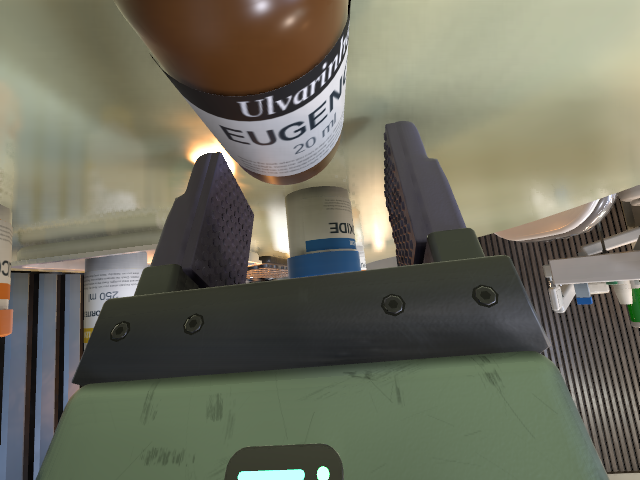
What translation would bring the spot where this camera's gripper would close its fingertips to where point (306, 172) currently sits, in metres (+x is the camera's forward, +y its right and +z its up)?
(-0.049, 0.001, -0.009)

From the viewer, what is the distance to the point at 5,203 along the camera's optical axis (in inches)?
6.53

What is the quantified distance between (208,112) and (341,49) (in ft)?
0.078

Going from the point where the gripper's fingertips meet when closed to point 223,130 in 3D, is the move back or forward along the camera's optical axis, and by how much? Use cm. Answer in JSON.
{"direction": "back", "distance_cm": 7.2}

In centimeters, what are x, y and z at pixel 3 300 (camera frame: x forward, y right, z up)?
(16.5, -16.9, -3.2)

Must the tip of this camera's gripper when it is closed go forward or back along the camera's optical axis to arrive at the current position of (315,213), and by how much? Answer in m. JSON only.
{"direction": "forward", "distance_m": 0.059}

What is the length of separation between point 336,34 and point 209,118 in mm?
25

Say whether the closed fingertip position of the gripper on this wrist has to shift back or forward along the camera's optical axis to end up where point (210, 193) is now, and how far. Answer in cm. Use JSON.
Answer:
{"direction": "back", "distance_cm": 2.4}

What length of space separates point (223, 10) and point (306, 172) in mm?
47

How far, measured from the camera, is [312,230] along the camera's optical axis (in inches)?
7.36

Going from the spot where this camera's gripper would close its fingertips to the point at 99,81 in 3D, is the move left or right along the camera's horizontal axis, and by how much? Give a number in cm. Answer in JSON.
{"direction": "left", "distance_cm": 5.5}

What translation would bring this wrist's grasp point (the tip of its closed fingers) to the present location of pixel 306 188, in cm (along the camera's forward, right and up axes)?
(6.3, -0.4, 0.5)

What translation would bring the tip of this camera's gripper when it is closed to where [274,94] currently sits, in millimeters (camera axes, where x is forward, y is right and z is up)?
(-83, -3, -5)

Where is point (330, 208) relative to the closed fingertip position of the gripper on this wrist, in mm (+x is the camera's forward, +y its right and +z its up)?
(61, 10, -7)

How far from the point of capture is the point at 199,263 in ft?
0.295

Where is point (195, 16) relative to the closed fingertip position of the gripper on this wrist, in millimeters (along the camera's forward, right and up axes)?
(-95, -10, -2)

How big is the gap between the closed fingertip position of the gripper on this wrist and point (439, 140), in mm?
64

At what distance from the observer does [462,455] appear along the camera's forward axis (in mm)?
47

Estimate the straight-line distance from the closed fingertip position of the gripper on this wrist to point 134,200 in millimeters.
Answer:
118

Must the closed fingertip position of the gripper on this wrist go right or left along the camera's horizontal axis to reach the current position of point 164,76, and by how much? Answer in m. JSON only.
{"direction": "left", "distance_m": 0.038}
